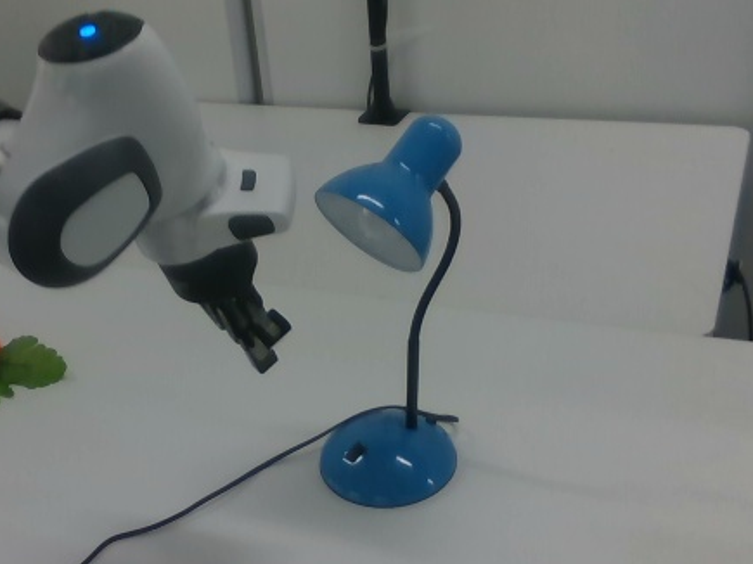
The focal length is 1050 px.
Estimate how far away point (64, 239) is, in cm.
66.1
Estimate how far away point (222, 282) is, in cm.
80.3
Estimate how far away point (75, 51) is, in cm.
65.7
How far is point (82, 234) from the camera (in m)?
0.668
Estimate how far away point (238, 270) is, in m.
0.806
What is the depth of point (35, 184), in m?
0.650
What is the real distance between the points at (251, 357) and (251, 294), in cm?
9.6
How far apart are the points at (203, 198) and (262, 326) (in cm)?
13.3
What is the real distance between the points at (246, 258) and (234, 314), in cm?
5.4
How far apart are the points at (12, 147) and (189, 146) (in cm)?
12.0
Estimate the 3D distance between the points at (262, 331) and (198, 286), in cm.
7.2
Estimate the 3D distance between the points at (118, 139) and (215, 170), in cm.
9.6
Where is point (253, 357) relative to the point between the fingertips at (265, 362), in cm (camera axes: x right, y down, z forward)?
-1.1, -0.5, -2.3
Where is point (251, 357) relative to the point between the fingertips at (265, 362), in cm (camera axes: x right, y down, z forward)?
-1.2, -0.5, -2.5
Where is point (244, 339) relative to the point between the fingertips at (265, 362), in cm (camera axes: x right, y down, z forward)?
-1.8, -2.0, -5.4
